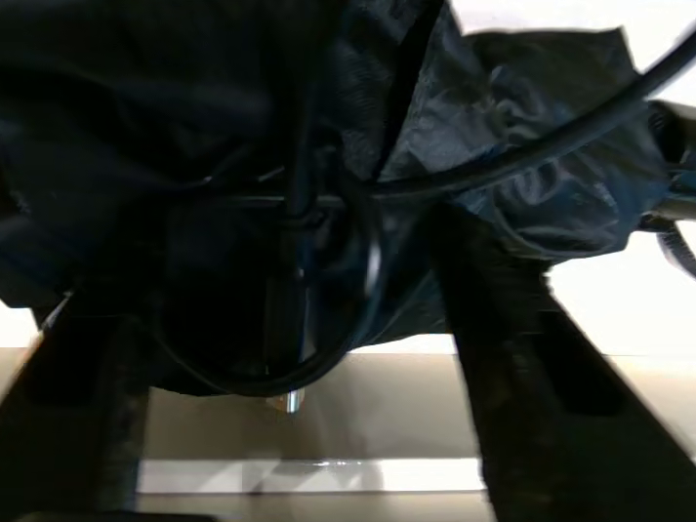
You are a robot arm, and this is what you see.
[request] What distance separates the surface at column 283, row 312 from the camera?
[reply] 4.8 inches
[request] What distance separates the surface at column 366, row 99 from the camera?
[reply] 4.9 inches
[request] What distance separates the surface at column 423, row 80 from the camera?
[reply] 5.0 inches
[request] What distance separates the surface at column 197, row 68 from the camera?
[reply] 4.4 inches
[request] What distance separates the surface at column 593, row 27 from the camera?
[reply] 8.8 inches
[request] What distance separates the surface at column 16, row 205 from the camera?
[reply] 4.6 inches
